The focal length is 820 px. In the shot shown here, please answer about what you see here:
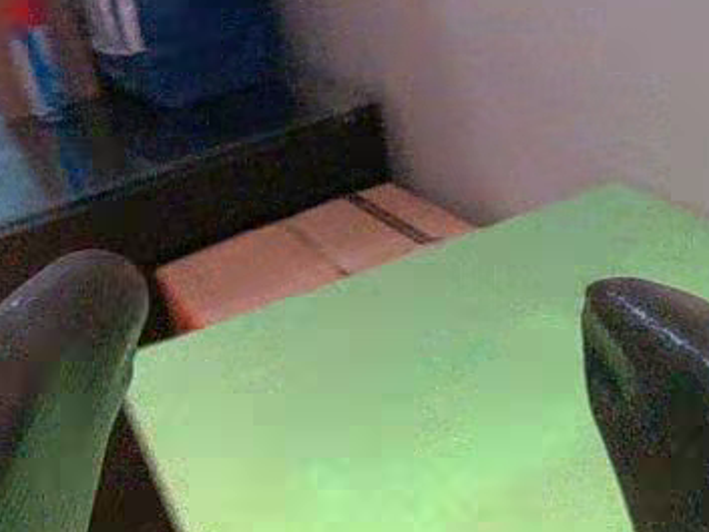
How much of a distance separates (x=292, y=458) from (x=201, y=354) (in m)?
0.12

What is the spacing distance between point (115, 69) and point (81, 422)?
105.1cm

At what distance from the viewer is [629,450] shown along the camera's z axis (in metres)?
0.09

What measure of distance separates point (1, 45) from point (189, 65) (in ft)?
0.85

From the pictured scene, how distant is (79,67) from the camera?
1075 millimetres

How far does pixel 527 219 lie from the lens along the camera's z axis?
2.119ft

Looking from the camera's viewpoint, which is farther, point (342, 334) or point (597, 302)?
point (342, 334)

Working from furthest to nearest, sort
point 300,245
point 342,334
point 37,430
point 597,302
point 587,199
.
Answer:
point 300,245 > point 587,199 > point 342,334 > point 597,302 > point 37,430

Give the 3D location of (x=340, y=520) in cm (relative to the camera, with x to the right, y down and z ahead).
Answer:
(-0.7, 12.3, 39.8)

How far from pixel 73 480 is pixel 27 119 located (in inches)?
43.04

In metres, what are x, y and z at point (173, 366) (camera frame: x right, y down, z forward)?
(-0.118, 0.066, 0.527)

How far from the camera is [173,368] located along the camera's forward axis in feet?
1.72

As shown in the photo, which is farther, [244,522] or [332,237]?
[332,237]

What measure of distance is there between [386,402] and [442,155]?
0.45m

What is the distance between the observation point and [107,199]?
81.5 cm

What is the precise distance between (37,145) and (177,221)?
0.799 feet

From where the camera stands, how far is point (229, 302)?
0.78m

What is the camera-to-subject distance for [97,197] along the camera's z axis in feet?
2.67

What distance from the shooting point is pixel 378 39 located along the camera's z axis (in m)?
0.89

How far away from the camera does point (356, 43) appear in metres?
0.93

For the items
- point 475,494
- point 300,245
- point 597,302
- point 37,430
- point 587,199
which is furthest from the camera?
point 300,245

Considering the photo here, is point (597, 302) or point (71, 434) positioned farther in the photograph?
point (597, 302)

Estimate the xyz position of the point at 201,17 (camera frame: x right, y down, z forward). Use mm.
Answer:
(-190, -310, 993)
